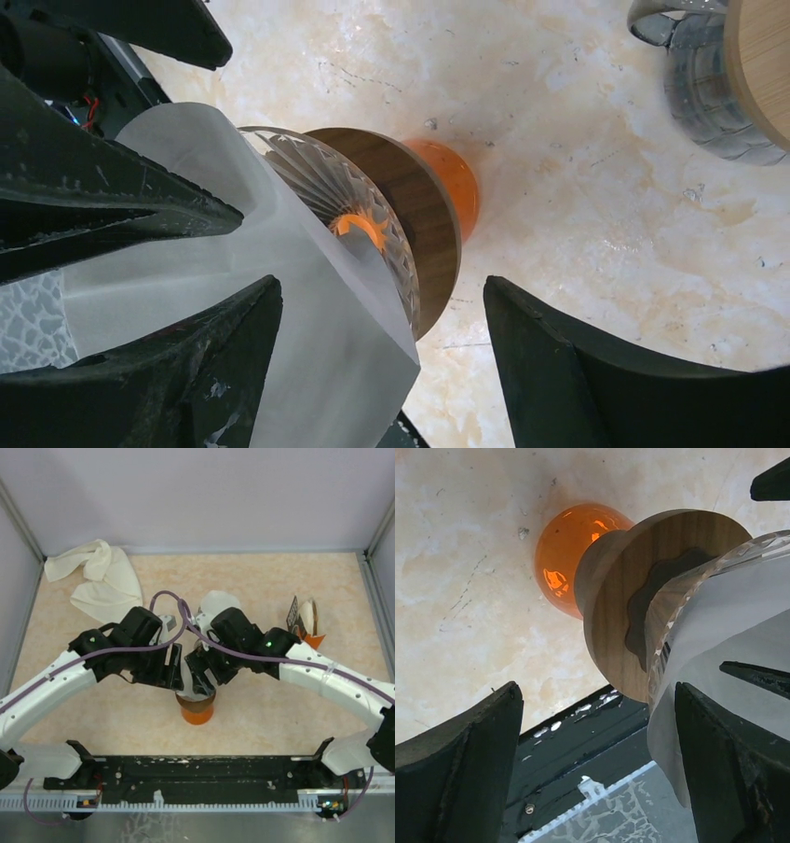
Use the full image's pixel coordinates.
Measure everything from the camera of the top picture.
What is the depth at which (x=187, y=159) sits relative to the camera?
11.8 cm

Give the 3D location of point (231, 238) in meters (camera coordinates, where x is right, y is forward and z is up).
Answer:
(-0.054, 0.133, -0.004)

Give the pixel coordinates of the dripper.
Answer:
(325,193)

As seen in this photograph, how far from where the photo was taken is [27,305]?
0.447 metres

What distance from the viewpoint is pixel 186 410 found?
79 mm

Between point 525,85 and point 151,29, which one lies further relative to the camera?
point 525,85

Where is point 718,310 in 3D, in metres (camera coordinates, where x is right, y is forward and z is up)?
(0.207, 0.255, -0.054)

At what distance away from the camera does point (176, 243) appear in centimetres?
13.3

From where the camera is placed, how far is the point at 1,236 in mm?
87

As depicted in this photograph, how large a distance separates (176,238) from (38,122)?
0.063 metres

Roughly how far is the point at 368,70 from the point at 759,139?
0.763 ft

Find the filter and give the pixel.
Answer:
(308,345)

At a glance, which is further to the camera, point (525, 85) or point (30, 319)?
point (30, 319)

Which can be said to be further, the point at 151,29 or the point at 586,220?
the point at 586,220

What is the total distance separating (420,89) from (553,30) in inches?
3.61

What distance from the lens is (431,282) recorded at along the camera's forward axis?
0.158 meters

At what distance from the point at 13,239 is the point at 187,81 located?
0.976ft

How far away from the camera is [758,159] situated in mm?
214

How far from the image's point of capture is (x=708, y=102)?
0.660 ft
